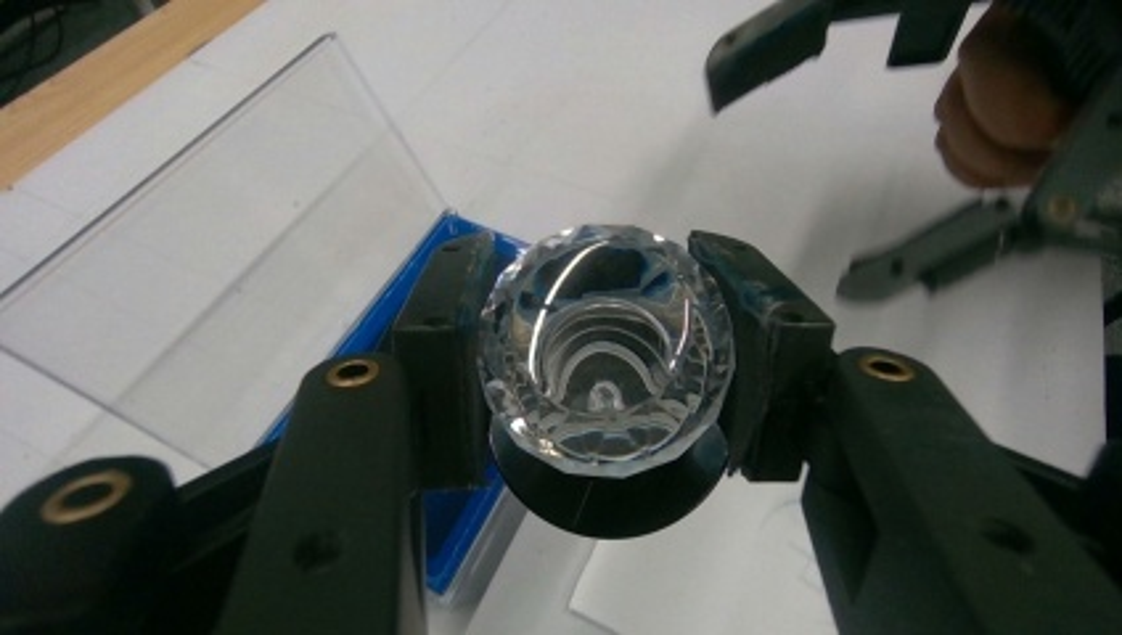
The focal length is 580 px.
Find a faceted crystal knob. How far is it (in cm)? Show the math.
Pixel: (604, 329)
Edges: (482, 351), (731, 351)
Apparent span = 731 - 482 = 249 px
Real span: about 3.8 cm
Depth = focal length * real span / apparent span = 580 * 3.8 / 249 = 8.9 cm
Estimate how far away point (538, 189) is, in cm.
28.5
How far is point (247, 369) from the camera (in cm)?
23.3
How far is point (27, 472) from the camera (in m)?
0.211
